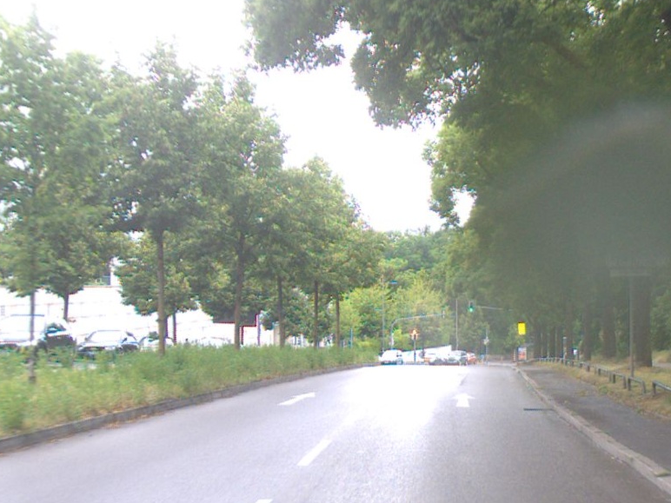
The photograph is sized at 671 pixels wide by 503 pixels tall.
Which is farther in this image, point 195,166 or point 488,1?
point 195,166

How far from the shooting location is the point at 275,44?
72.7ft

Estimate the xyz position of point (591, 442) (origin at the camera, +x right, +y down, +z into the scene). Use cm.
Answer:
(326, 232, 1764)

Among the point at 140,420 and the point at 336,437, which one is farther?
the point at 140,420

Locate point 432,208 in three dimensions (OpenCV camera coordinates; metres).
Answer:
(3.15, -1.33, 45.42)

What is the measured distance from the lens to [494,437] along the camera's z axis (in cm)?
1854

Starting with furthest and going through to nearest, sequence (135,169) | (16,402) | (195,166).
(135,169)
(195,166)
(16,402)

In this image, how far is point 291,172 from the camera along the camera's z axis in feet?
127

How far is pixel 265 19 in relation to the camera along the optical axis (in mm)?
22452

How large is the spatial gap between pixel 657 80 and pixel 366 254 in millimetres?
35576

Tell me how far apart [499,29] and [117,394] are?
8062mm

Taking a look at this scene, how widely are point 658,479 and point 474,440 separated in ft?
16.2

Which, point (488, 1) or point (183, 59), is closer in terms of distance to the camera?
point (488, 1)

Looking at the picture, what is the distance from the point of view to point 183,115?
2892 cm

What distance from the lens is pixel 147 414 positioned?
74.2 ft

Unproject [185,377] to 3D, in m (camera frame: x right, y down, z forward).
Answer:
(-2.79, 2.26, 26.54)

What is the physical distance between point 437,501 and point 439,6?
8747 mm

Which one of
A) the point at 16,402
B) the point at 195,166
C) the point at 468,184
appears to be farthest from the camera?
the point at 468,184

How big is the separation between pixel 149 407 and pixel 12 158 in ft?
14.0

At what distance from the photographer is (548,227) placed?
1833 inches

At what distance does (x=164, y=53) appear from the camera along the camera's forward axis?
29847 mm

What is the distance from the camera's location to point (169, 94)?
29.7 meters

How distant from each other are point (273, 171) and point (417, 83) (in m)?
9.58
